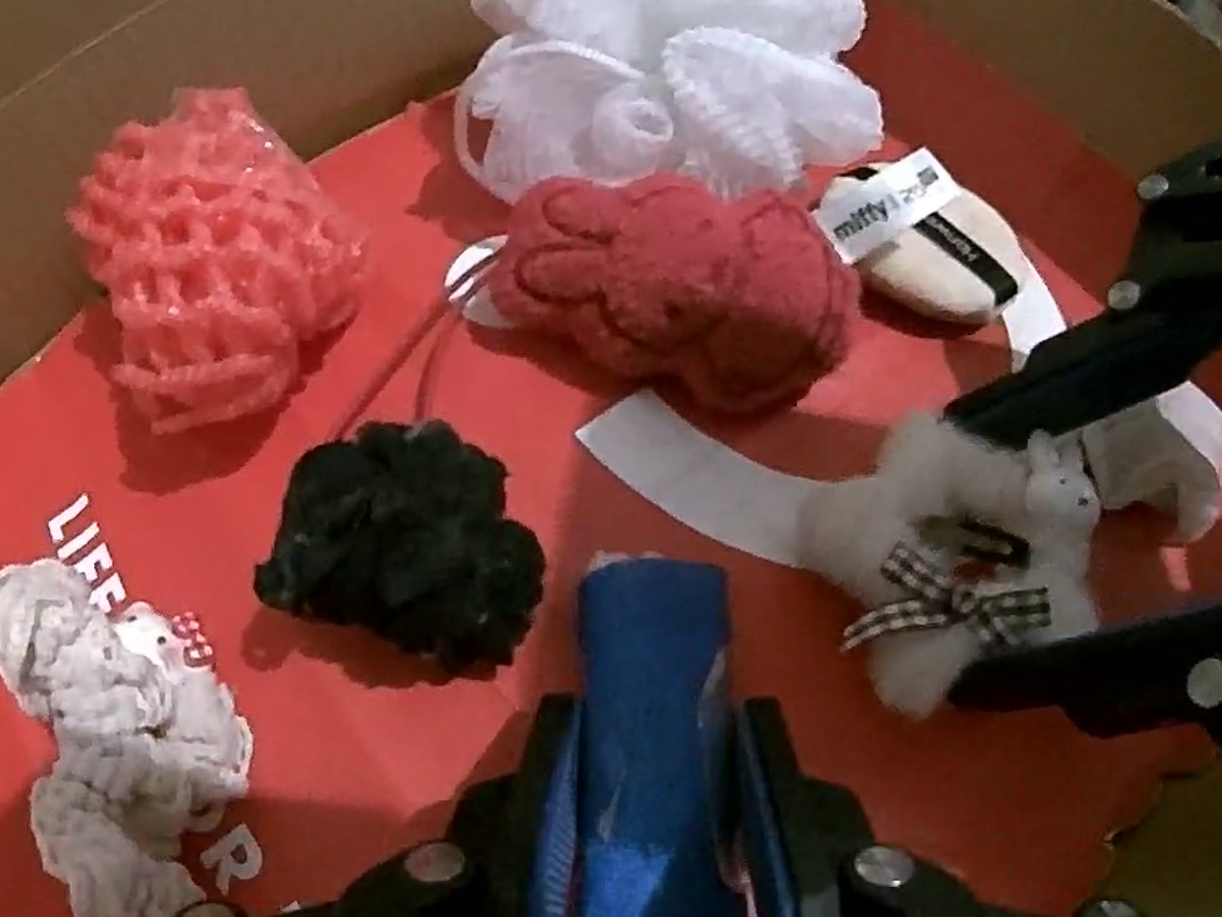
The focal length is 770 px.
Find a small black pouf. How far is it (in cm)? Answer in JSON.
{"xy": [407, 548], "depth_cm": 10.4}
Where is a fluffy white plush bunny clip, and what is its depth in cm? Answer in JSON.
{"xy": [959, 561], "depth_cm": 13.0}
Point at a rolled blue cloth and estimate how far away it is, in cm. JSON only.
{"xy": [651, 812], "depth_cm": 10.5}
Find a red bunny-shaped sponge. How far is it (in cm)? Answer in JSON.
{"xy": [683, 285], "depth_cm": 13.4}
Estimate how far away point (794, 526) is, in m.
0.144
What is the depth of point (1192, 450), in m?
0.142
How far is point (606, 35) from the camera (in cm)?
13.5
